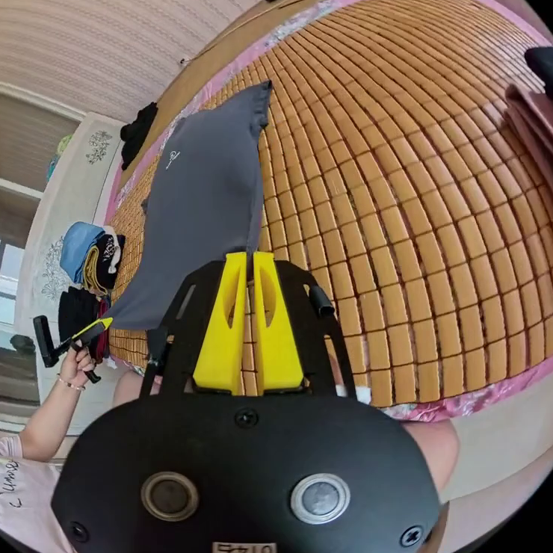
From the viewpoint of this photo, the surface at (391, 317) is 170 mm away.
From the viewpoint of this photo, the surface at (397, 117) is 174 mm away.
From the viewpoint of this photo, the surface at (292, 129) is 262 mm away.
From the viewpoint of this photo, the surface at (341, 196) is 209 mm away.
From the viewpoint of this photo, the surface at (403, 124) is 170 mm away.
